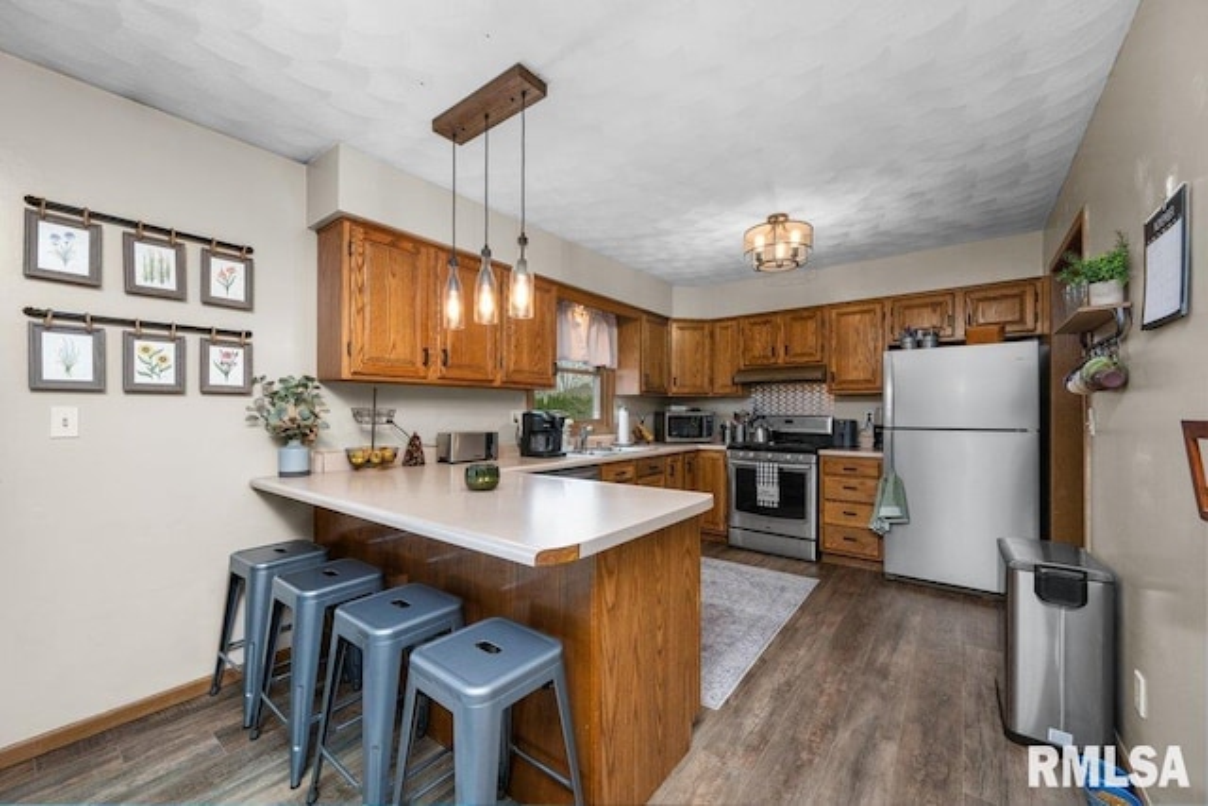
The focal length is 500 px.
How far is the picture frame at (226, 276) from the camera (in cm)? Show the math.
Endpoints: (226, 253), (226, 308)
Physical size ≈ 25.5 cm
Apparent size = 308 - 253 = 55 px
Depth = focal length * physical size / apparent size = 500 * 25.5 / 55 = 231.8 cm
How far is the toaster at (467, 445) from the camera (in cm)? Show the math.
Endpoints: (436, 447), (498, 447)
Physical size ≈ 38.4 cm
Apparent size = 498 - 436 = 62 px
Depth = focal length * physical size / apparent size = 500 * 38.4 / 62 = 309.7 cm
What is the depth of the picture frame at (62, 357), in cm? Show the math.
Endpoints: (28, 357), (106, 357)
Physical size ≈ 29.5 cm
Apparent size = 106 - 28 = 78 px
Depth = focal length * physical size / apparent size = 500 * 29.5 / 78 = 189.1 cm
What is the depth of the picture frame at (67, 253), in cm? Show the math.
Endpoints: (26, 209), (101, 286)
Physical size ≈ 40.6 cm
Apparent size = sqrt((101 - 26)^2 + (286 - 209)^2) = 107 px
Depth = focal length * physical size / apparent size = 500 * 40.6 / 107 = 189.7 cm
